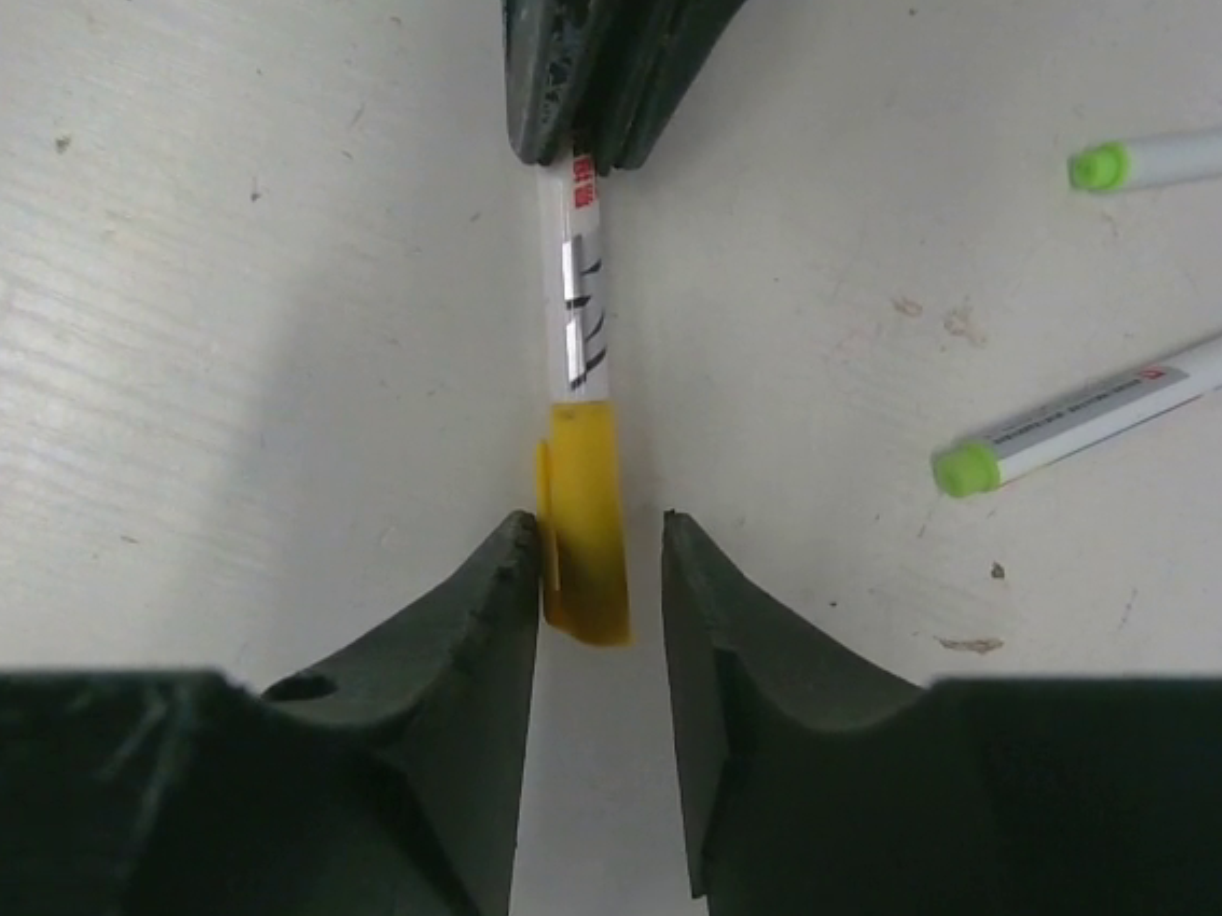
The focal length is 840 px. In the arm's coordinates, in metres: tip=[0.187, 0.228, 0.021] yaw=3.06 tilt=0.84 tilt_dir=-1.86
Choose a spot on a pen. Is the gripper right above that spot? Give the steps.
Pen: pixel (578, 460)
Spot straight below the gripper: (600, 531)
Error right in the image ≈ -0.005 m
Error up in the image ≈ 0.014 m
Image right, in the arm's axes = (cos(yaw), sin(yaw)) = (cos(3.06), sin(3.06)) = (-0.997, 0.082)
Image up, in the arm's axes = (-sin(yaw), cos(yaw)) = (-0.082, -0.997)
Move = error right · image right + error up · image up = -0.005 · (-0.997, 0.082) + 0.014 · (-0.082, -0.997) = (0.004, -0.014) m
Goal = tip + move = (0.187, 0.228) + (0.004, -0.014) = (0.191, 0.214) m
Distance to move = √(0.004² + (-0.014)²) = 0.015 m
Lined up (within 0.02 m)? 0.015 < 0.02, so yes
